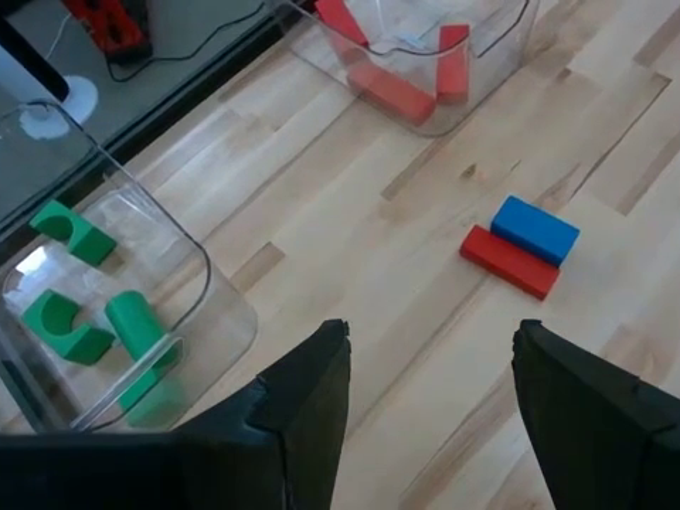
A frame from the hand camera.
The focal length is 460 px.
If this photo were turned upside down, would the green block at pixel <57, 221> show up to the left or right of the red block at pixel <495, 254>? right
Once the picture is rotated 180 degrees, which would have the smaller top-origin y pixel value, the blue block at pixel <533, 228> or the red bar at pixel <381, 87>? the blue block
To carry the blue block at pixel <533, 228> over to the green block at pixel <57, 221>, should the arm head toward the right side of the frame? no
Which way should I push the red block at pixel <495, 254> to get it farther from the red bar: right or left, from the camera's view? right
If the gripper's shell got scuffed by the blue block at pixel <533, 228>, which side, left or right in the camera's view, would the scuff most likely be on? right
